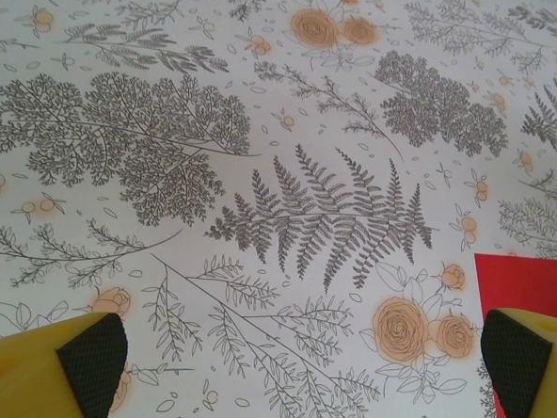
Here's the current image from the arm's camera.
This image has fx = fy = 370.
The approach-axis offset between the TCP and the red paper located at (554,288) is 151 millimetres.
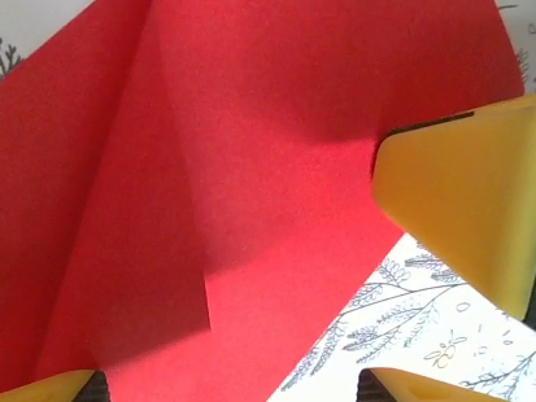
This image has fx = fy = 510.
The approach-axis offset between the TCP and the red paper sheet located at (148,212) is 22 millimetres.
